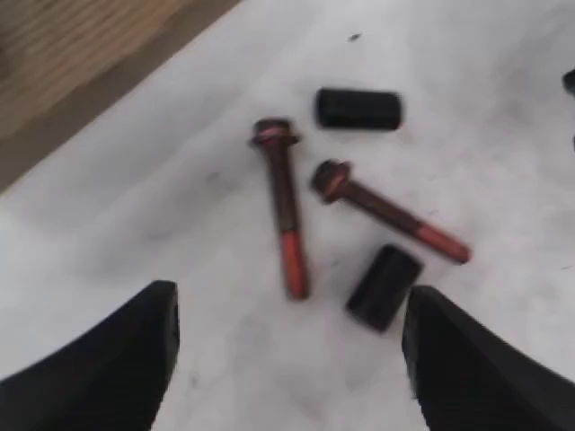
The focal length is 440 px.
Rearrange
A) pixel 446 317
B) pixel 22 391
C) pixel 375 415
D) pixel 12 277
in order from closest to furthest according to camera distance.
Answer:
pixel 22 391
pixel 446 317
pixel 12 277
pixel 375 415

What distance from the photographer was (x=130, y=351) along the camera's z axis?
8.9cm

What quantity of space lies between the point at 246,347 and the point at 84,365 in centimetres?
10.2

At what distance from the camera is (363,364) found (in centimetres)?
18.0

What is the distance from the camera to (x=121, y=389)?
0.085 meters

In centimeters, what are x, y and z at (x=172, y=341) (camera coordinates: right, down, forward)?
(-3.0, 3.8, 11.7)

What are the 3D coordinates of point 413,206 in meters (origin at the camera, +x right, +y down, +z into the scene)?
(0.056, 0.004, 0.198)

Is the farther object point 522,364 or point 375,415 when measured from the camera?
point 375,415

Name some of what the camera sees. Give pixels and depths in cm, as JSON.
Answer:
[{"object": "white worktop", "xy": [136, 224], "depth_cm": 17.0}]

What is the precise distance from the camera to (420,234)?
0.611 feet

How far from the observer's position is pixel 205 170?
179 millimetres

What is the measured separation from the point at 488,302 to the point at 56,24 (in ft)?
0.699

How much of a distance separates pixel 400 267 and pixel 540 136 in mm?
108

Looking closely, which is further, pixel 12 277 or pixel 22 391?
pixel 12 277

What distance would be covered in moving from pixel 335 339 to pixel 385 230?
0.051 meters

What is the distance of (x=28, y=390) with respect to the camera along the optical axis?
0.220 ft

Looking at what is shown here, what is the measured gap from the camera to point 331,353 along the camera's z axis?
0.178 meters

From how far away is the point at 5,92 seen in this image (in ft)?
0.543
